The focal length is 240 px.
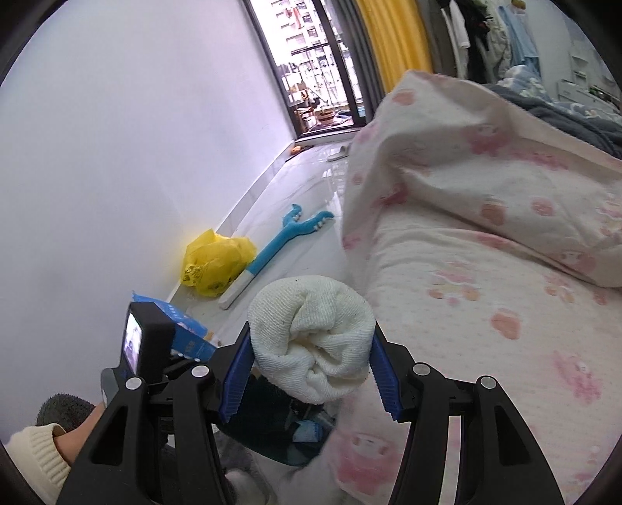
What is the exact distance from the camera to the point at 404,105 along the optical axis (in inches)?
9.17

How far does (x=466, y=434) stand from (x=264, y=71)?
2321mm

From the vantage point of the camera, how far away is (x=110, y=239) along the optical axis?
2.109 feet

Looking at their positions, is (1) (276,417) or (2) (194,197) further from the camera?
(2) (194,197)

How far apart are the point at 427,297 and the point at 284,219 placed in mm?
1017

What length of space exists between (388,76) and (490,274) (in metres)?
1.778

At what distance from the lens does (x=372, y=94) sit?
140.2 centimetres

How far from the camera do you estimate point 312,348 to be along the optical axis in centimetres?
10.1

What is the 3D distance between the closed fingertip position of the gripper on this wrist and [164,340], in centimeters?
12.5

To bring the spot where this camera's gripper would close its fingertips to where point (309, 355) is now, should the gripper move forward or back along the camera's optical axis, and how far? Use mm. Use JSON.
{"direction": "back", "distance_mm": 29}

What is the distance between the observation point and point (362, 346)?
9.7cm

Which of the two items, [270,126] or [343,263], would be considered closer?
[343,263]

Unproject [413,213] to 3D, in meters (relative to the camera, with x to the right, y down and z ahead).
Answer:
(0.137, -0.065, 0.293)

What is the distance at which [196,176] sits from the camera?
1044 mm

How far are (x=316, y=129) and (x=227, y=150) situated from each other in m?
1.355

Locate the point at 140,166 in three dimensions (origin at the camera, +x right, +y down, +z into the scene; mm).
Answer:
(-698, -397, 743)

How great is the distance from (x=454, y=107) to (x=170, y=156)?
3.605 feet

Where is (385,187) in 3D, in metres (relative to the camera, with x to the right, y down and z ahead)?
(0.104, -0.103, 0.307)

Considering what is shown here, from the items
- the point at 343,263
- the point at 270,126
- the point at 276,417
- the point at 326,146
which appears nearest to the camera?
the point at 276,417

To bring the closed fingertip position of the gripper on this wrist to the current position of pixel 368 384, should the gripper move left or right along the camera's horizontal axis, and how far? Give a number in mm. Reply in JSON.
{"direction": "right", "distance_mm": 46}

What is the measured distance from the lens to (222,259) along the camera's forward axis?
91.3 cm

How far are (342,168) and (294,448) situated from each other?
1.508 meters

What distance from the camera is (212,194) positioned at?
1.159m

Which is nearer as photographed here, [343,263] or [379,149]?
[379,149]

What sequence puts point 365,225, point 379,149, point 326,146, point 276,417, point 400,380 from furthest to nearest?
point 326,146
point 276,417
point 365,225
point 379,149
point 400,380

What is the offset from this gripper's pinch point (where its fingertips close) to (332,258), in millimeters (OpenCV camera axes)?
(83, -53, 793)

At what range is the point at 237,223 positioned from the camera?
1340 mm
